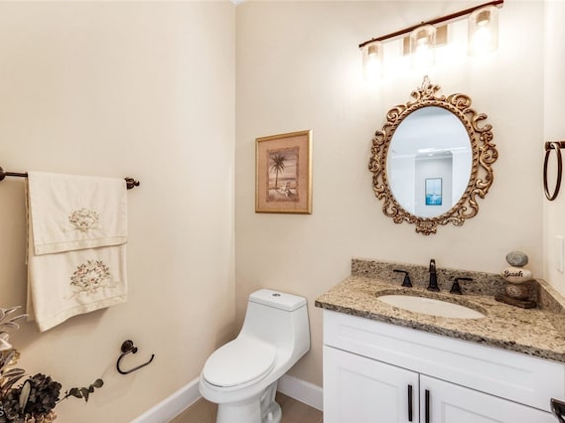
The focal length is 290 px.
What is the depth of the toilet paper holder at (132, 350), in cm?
149.0
